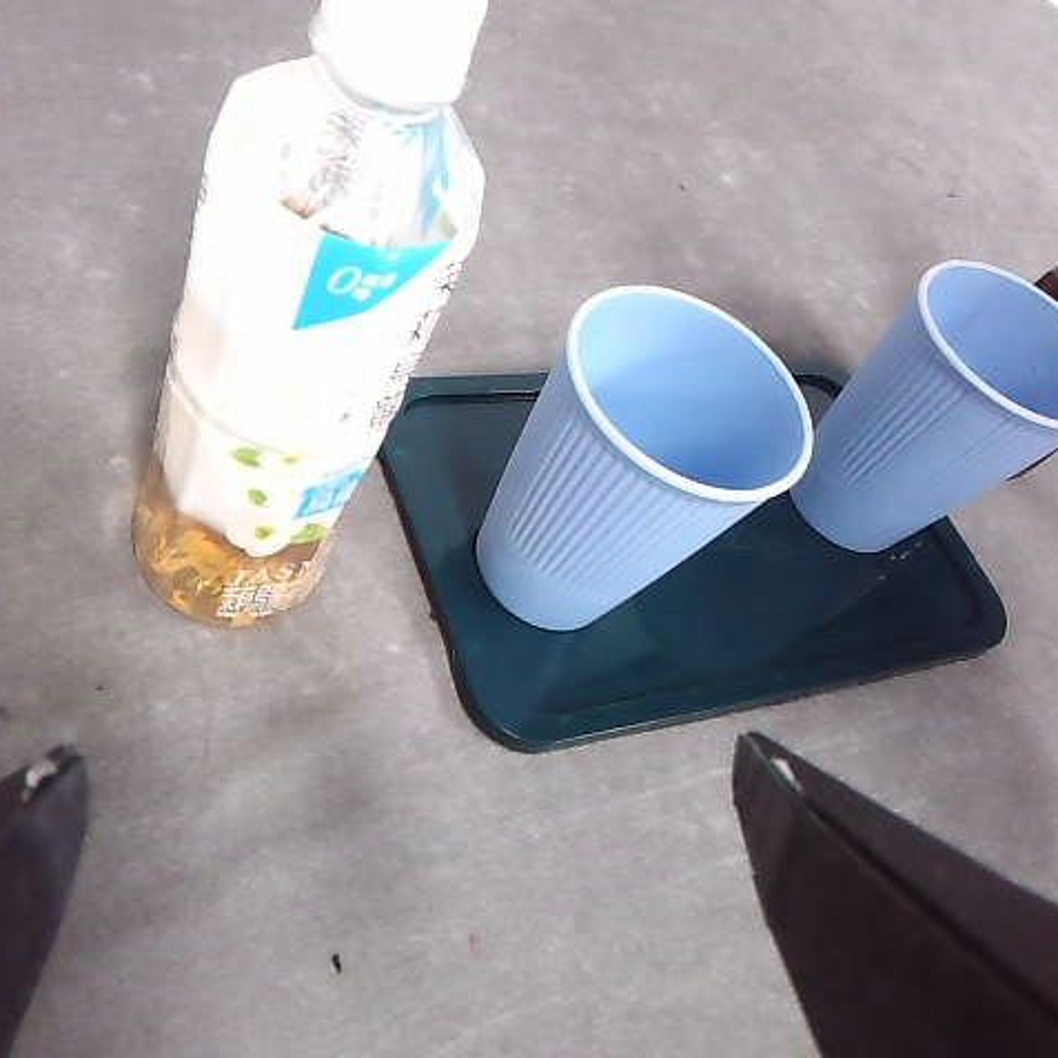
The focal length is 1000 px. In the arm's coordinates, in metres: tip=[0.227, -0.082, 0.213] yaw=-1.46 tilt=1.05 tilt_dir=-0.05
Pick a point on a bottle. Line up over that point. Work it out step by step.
Bottle: at (344, 180)
Going straight down, the gripper lands: below the image
Offset right in the image ≈ -0.013 m
Offset up in the image ≈ 0.126 m
Image right, in the arm's axes = (cos(yaw), sin(yaw)) = (cos(-1.46), sin(-1.46)) = (0.111, -0.994)
Image up, in the arm's axes = (-sin(yaw), cos(yaw)) = (0.994, 0.111)
Move = offset right × image right + offset up × image up = -0.013 × (0.111, -0.994) + 0.126 × (0.994, 0.111) = (0.124, 0.027) m
New position = tip + move = (0.227, -0.082) + (0.124, 0.027) = (0.351, -0.055) m
Length of the move = √(0.124² + 0.027²) = 0.127 m
Lined up before moving (within 0.02 m)? 0.127 ≥ 0.02, so no
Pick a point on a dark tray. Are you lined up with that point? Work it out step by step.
Dark tray: at (775, 615)
Going straight down, the gripper lands: below the image
Offset right in the image ≈ 0.201 m
Offset up in the image ≈ 0.174 m
Image right, in the arm's axes = (cos(yaw), sin(yaw)) = (cos(-1.46), sin(-1.46)) = (0.111, -0.994)
Image up, in the arm's axes = (-sin(yaw), cos(yaw)) = (0.994, 0.111)
Move = offset right × image right + offset up × image up = 0.201 × (0.111, -0.994) + 0.174 × (0.994, 0.111) = (0.195, -0.180) m
New position = tip + move = (0.227, -0.082) + (0.195, -0.180) = (0.422, -0.262) m
Length of the move = √(0.195² + (-0.180)²) = 0.265 m
Lined up (within 0.02 m)? 0.265 ≥ 0.02, so no
